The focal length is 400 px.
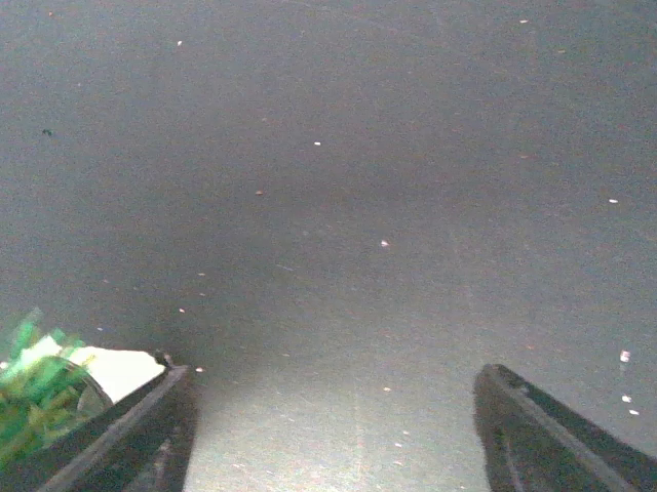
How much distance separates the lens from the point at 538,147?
8.96 inches

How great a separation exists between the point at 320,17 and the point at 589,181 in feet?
0.642

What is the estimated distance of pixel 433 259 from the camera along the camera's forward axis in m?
0.231

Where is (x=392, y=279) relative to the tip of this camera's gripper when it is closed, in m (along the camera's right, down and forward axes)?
(0.037, -0.015, 0.139)

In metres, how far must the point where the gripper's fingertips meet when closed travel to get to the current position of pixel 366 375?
0.143

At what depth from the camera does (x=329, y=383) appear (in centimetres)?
23.4

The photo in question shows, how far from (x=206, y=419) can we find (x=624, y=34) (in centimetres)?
33.4

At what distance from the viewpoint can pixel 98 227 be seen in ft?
0.924

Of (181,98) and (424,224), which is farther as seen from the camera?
(181,98)

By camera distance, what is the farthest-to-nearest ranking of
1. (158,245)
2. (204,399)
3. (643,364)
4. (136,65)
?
1. (136,65)
2. (158,245)
3. (204,399)
4. (643,364)

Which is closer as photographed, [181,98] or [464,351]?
[464,351]

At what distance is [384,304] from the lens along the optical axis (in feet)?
0.767

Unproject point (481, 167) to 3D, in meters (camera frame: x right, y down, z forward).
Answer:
(0.092, -0.046, 0.233)

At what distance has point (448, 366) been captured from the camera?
222mm

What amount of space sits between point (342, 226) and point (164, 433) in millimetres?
180

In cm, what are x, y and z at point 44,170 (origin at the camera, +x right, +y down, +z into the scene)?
(-21.0, -5.8, 29.8)

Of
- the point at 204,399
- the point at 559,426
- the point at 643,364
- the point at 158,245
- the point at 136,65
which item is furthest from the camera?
the point at 136,65

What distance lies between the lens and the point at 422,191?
0.238 m

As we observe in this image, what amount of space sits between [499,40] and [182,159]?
21.6cm

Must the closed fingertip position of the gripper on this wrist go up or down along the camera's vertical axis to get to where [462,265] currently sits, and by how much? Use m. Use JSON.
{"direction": "up", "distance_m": 0.023}

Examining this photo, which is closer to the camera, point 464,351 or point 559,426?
point 559,426

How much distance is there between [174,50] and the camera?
288 mm

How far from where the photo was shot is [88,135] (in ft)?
0.964

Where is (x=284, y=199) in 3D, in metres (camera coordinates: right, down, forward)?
(-0.025, -0.030, 0.255)

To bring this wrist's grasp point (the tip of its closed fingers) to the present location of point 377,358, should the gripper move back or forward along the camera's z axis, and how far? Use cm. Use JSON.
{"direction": "forward", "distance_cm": 13.5}

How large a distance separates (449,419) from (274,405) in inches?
3.94
